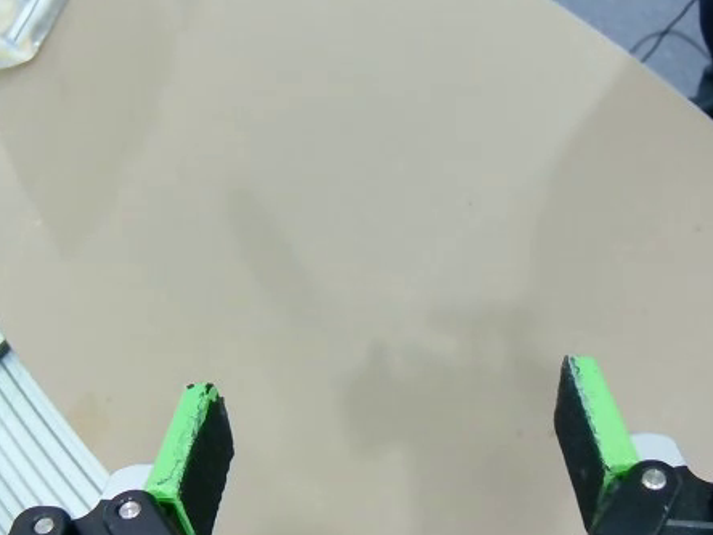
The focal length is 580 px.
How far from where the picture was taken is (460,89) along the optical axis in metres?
0.501

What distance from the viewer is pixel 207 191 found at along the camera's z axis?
1.651 feet

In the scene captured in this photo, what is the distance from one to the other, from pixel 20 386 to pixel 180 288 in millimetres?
312

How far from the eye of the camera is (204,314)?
47.9 cm

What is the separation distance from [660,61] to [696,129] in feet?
3.391

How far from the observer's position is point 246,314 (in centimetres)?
47.6

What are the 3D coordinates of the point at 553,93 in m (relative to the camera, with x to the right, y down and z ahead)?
(0.180, -0.156, 0.493)

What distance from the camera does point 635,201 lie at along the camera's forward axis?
1.529ft

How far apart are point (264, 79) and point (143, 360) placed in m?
0.278

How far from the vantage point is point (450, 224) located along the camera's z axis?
0.477 m

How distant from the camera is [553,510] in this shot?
420 millimetres

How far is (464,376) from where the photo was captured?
450mm

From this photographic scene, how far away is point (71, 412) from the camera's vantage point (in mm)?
470

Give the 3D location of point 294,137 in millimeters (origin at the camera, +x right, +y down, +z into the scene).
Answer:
(-55, -115, 506)

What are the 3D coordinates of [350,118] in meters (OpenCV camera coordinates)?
(-0.005, -0.132, 0.505)

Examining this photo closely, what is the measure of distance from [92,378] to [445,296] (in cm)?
31.5

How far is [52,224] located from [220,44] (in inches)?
9.56

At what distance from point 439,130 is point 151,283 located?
285 millimetres
